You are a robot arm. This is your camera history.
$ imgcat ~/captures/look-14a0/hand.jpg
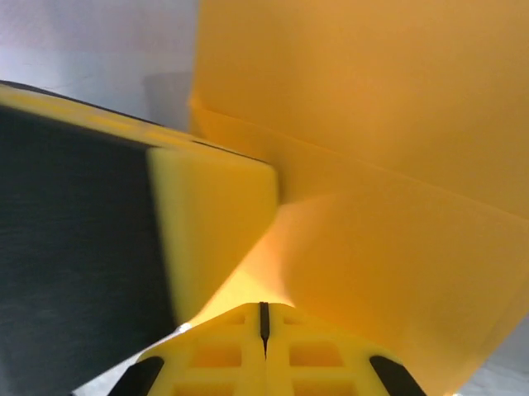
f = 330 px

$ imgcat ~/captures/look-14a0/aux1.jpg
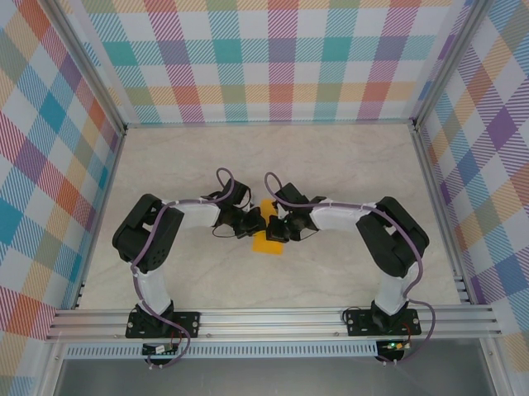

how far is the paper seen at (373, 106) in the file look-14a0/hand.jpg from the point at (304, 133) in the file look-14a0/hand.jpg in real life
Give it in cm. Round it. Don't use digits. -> Two centimetres
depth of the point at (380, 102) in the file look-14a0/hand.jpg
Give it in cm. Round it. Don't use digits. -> Seven centimetres
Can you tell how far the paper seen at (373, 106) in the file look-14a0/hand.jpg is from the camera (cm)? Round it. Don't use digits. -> Seven centimetres
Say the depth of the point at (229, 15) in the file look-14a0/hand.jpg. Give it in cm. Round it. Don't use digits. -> Eight centimetres
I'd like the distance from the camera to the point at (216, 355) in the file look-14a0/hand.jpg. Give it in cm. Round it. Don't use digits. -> Seven centimetres
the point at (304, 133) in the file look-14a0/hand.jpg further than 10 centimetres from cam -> No
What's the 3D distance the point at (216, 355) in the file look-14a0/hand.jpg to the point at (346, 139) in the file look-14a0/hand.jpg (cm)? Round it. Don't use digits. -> Six centimetres
